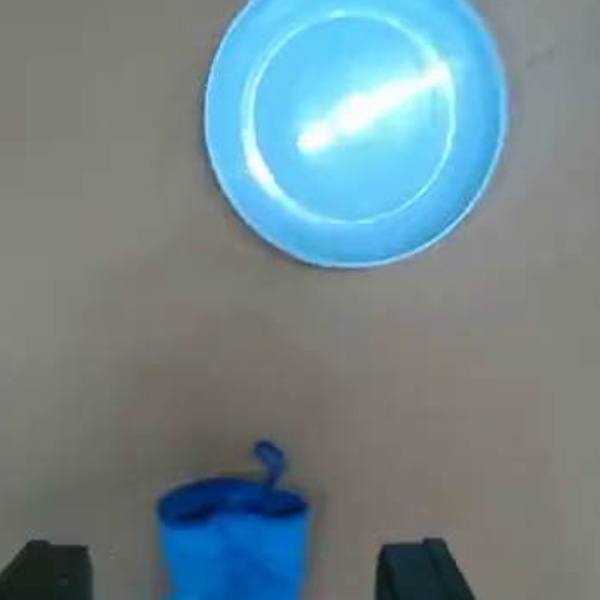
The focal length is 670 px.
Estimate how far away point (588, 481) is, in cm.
51.9
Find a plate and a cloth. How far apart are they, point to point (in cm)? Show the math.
Plate: at (352, 110), depth ≈ 45.2 cm
Cloth: at (229, 576), depth ≈ 49.6 cm
Offset across the image ≈ 34.2 cm
Depth offset = 49.6 - 45.2 = 4.4 cm
Total distance = √(offset across the image² + depth offset²) = √(34.2² + 4.4²) = 34.5 cm
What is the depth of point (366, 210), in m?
0.47
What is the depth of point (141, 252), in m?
0.48
